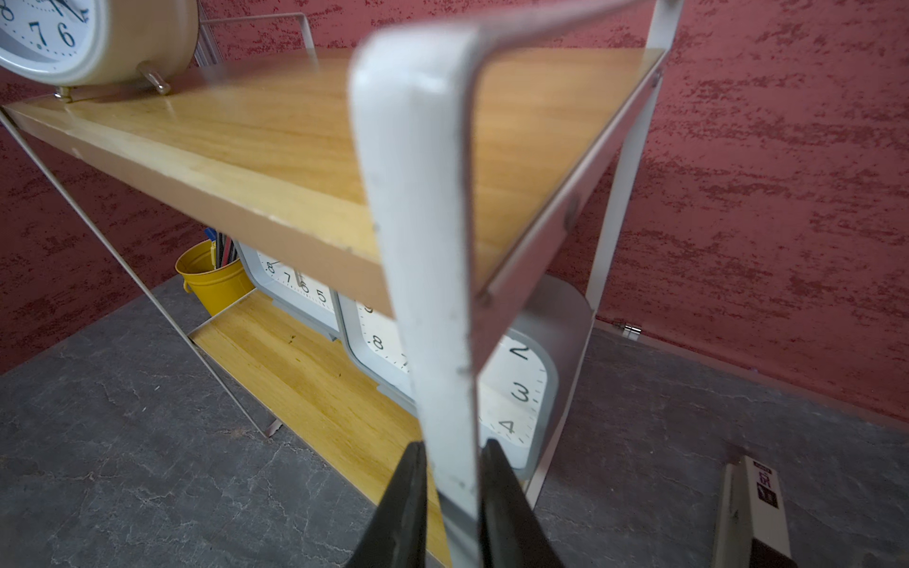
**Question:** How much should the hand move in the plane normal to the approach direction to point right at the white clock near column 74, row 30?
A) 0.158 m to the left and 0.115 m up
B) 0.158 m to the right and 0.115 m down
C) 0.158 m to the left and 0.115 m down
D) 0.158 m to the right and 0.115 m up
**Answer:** A

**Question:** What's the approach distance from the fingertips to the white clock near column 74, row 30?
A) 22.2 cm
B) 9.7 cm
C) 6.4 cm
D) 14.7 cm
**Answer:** B

